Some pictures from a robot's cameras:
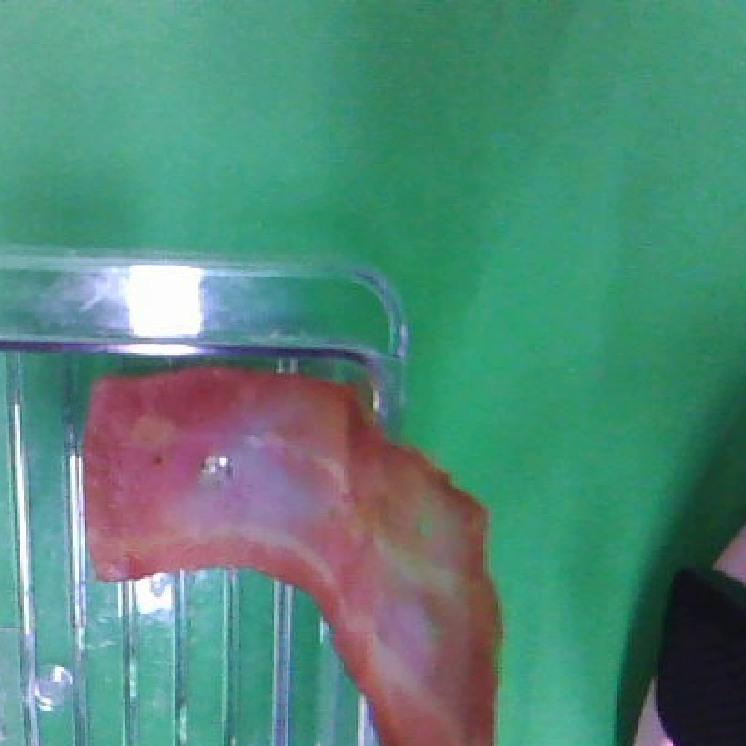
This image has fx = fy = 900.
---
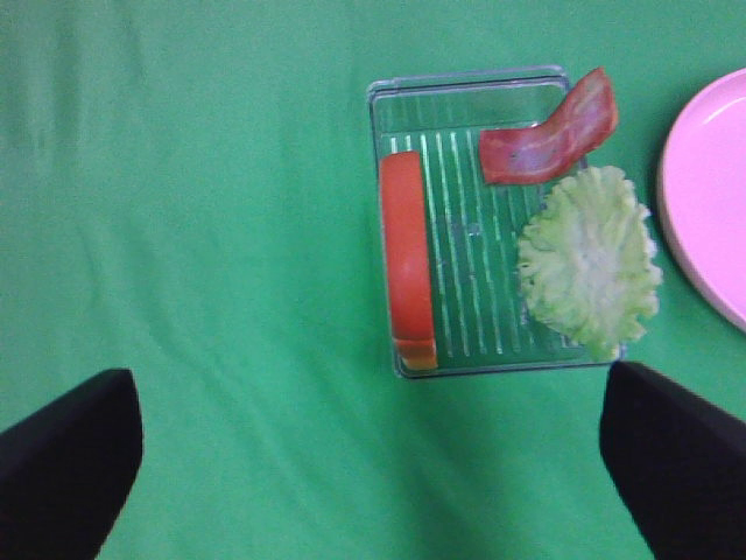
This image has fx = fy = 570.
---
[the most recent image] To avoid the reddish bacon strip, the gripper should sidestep left.
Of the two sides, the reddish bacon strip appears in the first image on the left.
